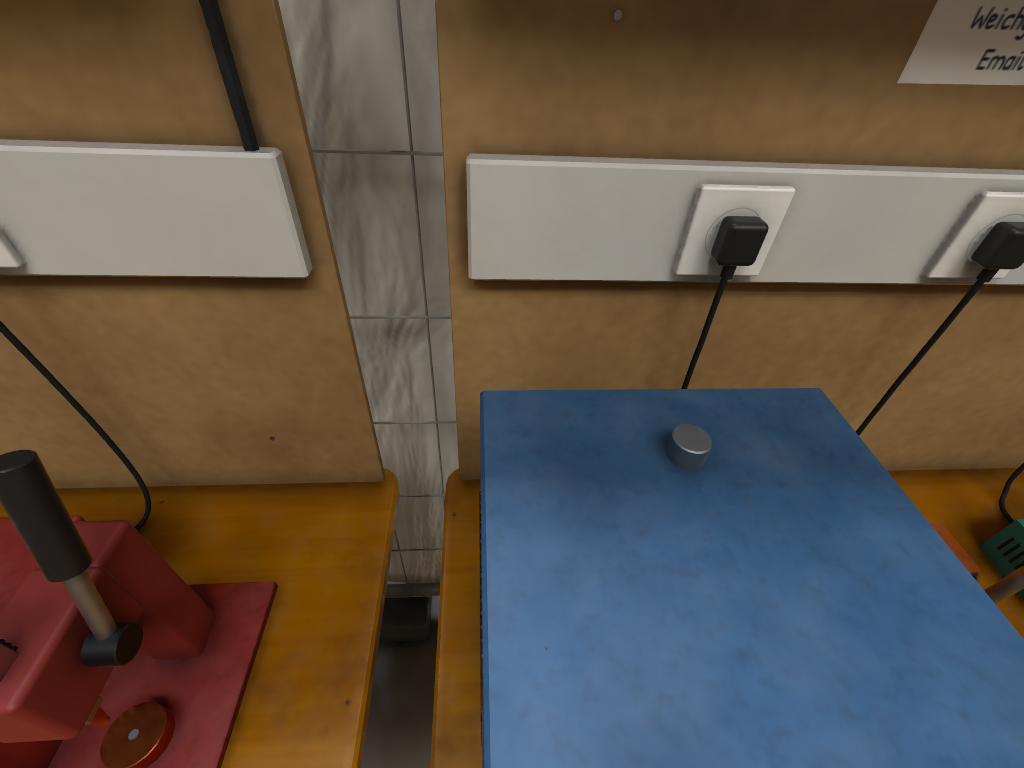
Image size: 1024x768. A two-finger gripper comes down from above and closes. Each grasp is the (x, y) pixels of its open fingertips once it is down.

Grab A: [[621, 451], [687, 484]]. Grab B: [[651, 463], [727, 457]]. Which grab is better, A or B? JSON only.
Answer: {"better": "B", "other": "misses"}

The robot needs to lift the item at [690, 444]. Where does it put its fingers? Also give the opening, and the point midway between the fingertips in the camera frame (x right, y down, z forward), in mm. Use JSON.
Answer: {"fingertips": [[653, 438], [719, 468]], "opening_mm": 49, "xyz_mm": [126, 50, 339]}

